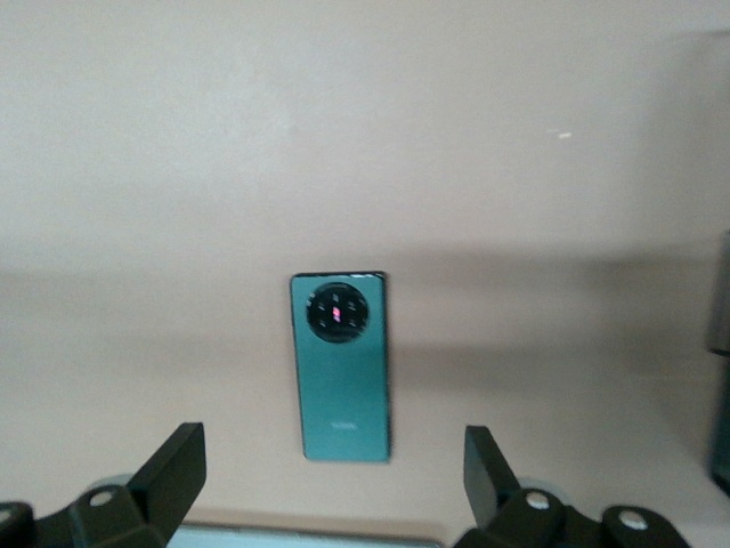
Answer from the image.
**Depth estimate for pixel (456, 22), please. Tell me briefly.**
Around 29.3 centimetres.

**Roughly how far is pixel (192, 49) from pixel (559, 208) in the actual scene? Tell me briefly.**
Straight line: 28.3 centimetres.

**How far away from the viewer does pixel (274, 526) sit? Tell me briefly.**
The depth is 38.5 centimetres.

